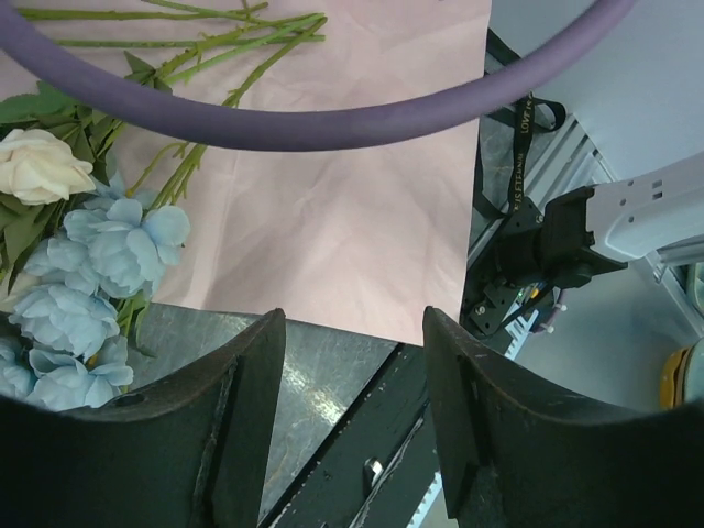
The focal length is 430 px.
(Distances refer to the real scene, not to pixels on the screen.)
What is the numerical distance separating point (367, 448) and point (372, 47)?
433 millimetres

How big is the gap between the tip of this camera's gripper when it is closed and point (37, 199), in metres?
0.211

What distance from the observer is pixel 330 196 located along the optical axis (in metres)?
0.420

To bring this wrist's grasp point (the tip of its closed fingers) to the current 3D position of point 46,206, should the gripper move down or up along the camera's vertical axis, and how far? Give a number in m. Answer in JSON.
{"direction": "up", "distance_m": 0.055}

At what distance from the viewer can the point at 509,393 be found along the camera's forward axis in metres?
0.079

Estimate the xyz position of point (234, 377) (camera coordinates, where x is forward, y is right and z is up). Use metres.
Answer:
(0.090, -0.026, -0.023)

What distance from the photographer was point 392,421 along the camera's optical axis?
422mm

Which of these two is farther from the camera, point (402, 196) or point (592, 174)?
point (592, 174)

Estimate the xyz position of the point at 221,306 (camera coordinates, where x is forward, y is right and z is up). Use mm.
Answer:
(360, -114, -34)

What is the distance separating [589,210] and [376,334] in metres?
0.231

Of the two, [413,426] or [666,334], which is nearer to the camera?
[413,426]

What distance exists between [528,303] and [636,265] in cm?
27.8

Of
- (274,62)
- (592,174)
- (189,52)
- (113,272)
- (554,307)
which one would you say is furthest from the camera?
(592,174)

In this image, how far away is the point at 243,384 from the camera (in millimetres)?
95

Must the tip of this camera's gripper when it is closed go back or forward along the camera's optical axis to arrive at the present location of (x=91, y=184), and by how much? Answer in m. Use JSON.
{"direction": "forward", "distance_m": 0.108}

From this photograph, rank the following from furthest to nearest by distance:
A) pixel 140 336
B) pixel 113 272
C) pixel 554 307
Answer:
pixel 554 307, pixel 140 336, pixel 113 272

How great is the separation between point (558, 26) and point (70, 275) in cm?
65.9

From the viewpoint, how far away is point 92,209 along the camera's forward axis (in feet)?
0.929

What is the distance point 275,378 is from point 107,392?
0.210 metres

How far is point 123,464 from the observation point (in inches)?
1.96

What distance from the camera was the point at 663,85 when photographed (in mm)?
573

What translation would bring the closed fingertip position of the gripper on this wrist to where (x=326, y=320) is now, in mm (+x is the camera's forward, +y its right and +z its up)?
(247, -28, -32)

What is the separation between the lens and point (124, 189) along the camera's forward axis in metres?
0.328

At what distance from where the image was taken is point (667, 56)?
0.548 meters

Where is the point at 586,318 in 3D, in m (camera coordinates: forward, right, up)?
(0.600, 0.321, -0.074)

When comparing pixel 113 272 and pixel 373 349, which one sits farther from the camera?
pixel 373 349

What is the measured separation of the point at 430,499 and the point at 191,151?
39.6 centimetres
